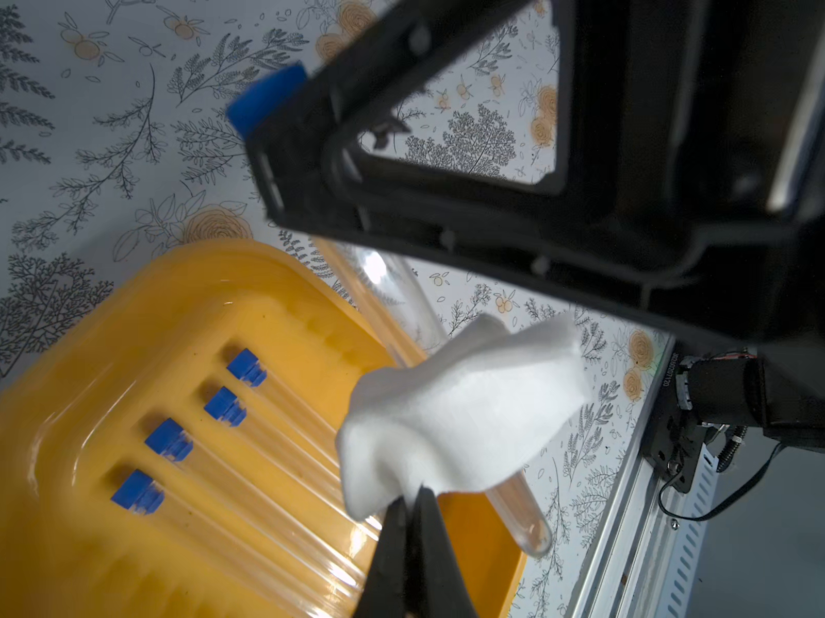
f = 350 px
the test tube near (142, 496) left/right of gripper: Left
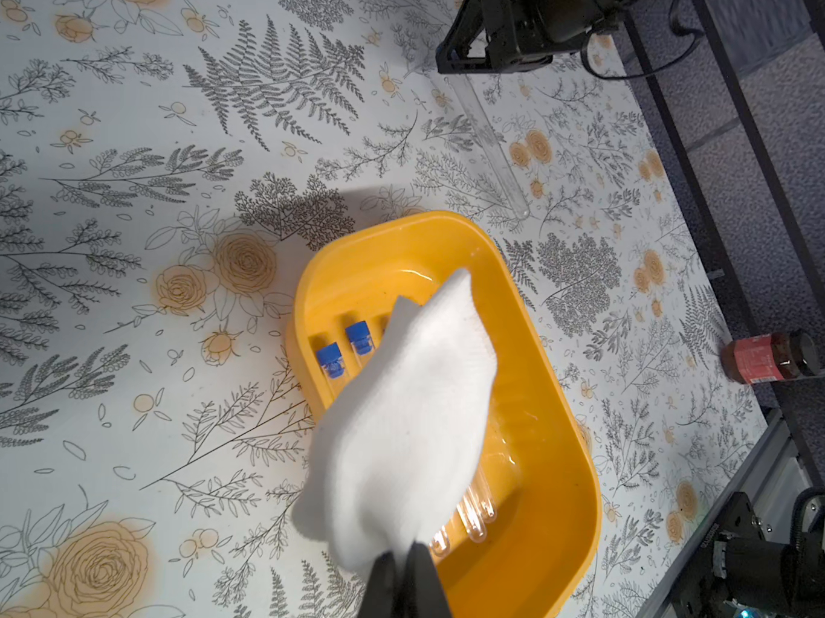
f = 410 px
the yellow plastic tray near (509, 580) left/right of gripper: Right
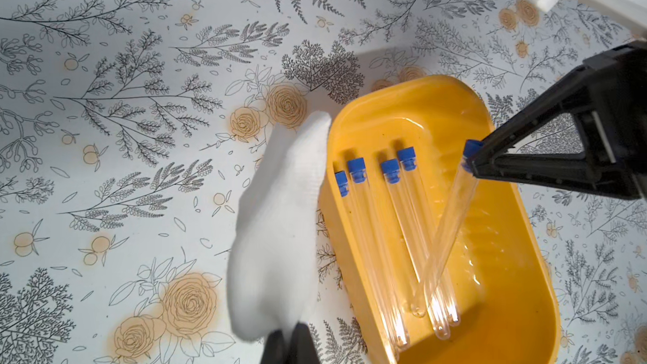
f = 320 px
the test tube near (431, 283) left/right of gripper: Right
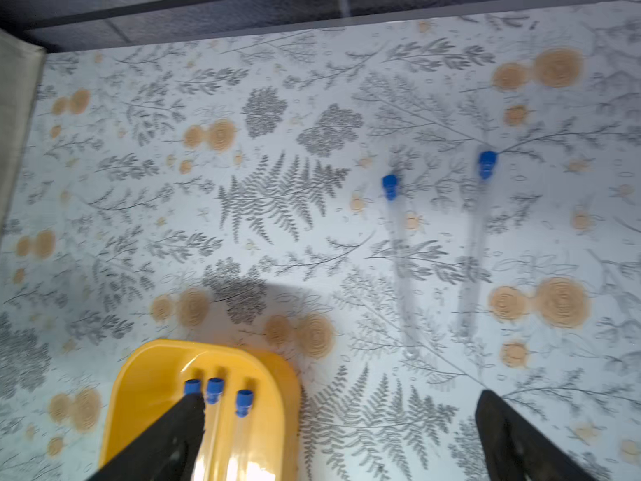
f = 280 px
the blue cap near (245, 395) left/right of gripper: Left
